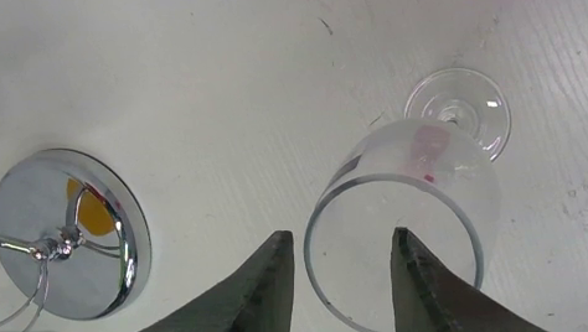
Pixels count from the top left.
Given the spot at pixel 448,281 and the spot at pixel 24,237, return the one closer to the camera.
the spot at pixel 448,281

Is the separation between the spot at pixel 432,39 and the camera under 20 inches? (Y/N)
Y

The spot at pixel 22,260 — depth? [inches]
approximately 18.8 inches

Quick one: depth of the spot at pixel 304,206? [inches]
approximately 15.3 inches

